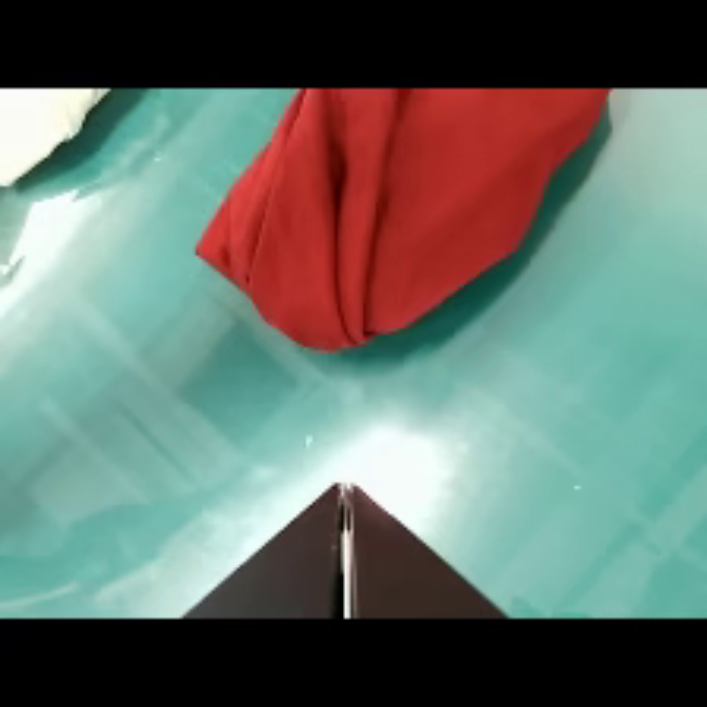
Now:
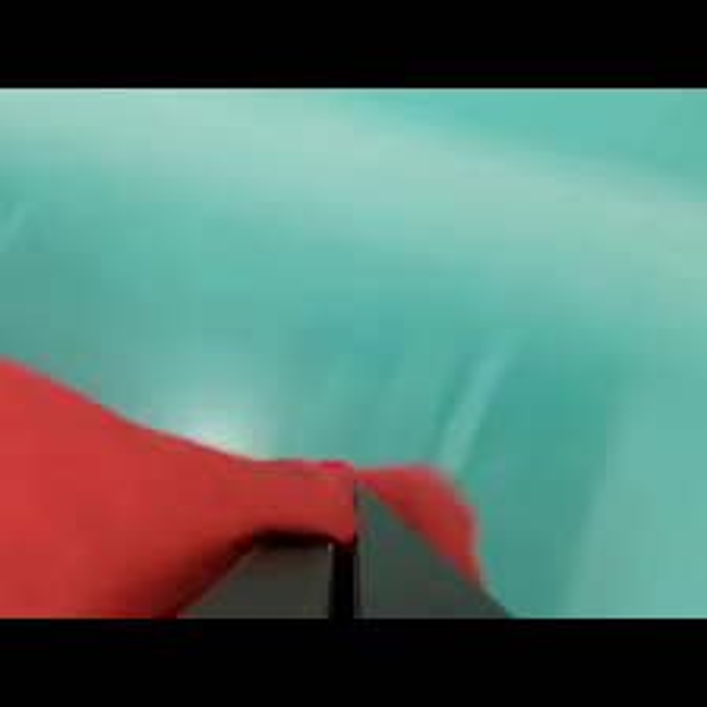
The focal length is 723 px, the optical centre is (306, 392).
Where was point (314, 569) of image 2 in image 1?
on the gripper
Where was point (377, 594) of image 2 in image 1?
on the gripper
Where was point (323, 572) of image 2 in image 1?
on the gripper
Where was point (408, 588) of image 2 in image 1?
on the gripper
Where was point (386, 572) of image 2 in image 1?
on the gripper
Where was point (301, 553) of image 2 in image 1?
on the gripper
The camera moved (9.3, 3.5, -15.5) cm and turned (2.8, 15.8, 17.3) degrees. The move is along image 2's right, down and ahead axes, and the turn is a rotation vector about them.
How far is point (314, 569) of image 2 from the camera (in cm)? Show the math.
In image 1: it moves with the camera, so can't triangulate
Estimated depth ≈ 12.2 cm
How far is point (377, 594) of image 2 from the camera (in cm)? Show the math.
In image 1: it moves with the camera, so can't triangulate
Estimated depth ≈ 10.8 cm
